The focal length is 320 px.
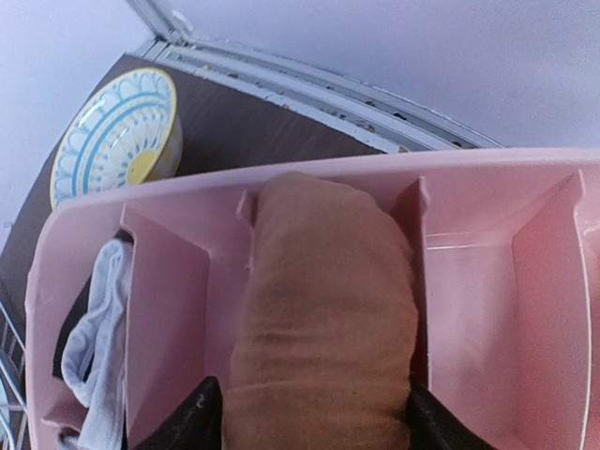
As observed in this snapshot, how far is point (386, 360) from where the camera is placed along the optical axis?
0.233ft

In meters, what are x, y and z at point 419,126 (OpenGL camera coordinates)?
(0.093, 0.078, -0.238)

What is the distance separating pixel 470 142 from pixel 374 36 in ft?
0.360

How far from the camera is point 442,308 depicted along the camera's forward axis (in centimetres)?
14.8

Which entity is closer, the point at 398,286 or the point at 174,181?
the point at 398,286

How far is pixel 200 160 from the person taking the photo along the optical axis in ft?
0.717

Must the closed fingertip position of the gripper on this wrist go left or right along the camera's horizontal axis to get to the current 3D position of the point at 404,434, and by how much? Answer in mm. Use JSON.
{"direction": "right", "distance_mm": 25}

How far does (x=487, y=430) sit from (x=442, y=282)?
8.6 centimetres

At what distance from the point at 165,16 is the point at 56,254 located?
33.1 cm

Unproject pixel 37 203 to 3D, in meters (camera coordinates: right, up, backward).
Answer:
(-0.304, 0.022, -0.275)

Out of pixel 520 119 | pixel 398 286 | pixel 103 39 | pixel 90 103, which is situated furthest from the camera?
pixel 103 39

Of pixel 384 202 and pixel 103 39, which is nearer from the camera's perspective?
pixel 384 202

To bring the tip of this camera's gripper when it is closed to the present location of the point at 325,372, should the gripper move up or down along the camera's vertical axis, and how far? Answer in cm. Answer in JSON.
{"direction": "up", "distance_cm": 2.1}

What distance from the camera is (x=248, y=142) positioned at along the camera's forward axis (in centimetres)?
21.2

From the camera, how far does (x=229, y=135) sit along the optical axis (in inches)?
8.62

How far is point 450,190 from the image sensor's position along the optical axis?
106mm

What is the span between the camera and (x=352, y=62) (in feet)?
0.800

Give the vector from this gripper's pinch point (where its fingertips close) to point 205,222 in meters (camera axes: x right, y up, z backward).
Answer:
(-0.045, 0.055, -0.045)

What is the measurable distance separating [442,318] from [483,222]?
0.053 m

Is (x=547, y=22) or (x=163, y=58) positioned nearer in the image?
(x=547, y=22)

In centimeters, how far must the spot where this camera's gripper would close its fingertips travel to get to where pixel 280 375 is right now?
3.5

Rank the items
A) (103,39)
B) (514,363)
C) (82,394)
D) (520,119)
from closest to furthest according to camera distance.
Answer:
(82,394)
(514,363)
(520,119)
(103,39)

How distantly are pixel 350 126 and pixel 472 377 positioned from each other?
0.570 feet

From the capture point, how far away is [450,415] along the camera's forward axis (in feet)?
0.210

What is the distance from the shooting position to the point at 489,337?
0.449 ft

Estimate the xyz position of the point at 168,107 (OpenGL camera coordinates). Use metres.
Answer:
(-0.095, 0.080, -0.198)

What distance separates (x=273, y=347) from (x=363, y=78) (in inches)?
9.83
